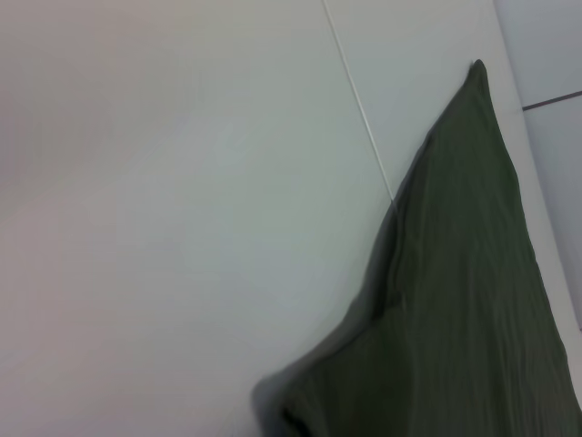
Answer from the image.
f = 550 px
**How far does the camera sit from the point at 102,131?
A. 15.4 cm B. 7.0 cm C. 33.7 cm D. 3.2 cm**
A.

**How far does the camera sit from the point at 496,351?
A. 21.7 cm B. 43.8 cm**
B.

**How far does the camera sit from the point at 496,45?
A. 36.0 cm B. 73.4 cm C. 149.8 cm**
B.

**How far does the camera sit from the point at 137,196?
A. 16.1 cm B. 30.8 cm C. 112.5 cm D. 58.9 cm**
A.

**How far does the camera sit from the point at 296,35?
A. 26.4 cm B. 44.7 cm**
A.

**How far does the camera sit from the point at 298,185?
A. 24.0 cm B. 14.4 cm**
A.

